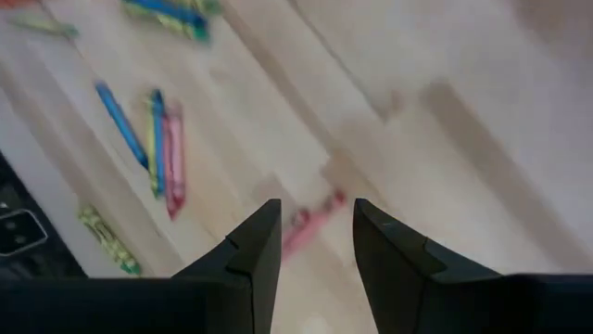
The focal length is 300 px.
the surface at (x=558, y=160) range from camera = 167 mm
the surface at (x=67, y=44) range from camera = 284 mm
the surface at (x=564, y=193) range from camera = 169 mm
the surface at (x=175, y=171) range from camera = 261 mm
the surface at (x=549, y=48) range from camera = 159 mm
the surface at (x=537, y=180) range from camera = 172 mm
